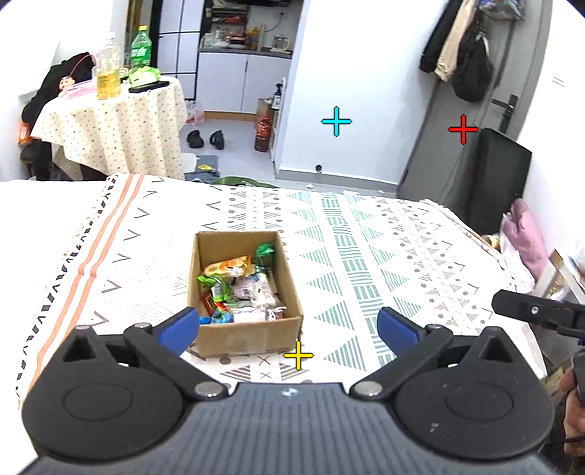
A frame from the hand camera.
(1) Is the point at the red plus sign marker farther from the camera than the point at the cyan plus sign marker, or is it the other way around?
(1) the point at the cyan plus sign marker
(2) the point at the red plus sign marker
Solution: 1
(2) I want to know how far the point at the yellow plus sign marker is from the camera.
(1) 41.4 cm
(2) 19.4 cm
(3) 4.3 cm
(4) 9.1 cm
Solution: 1
